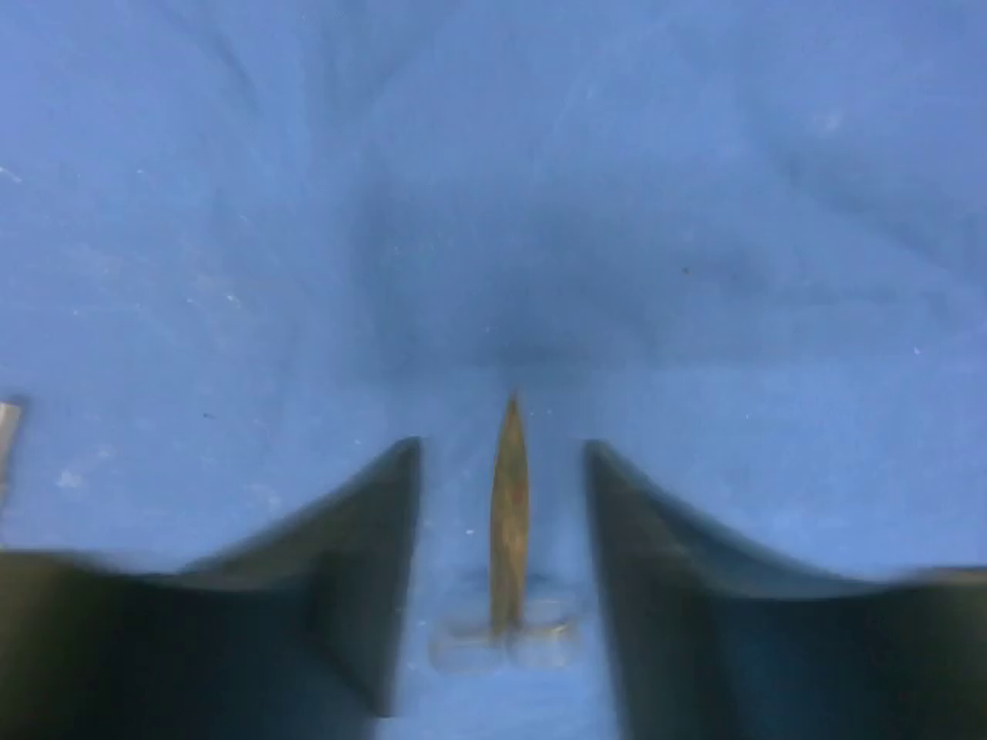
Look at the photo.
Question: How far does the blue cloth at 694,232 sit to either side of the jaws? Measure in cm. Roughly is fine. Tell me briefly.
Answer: Should be 5 centimeters right.

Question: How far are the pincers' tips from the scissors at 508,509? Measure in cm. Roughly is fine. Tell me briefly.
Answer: About 5 centimeters.

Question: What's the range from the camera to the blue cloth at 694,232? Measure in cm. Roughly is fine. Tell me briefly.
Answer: Maybe 16 centimeters.

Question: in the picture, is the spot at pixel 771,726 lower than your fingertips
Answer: Yes.

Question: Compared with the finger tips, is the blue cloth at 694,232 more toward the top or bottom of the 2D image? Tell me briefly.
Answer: The blue cloth at 694,232 is closer to the top edge than the finger tips.

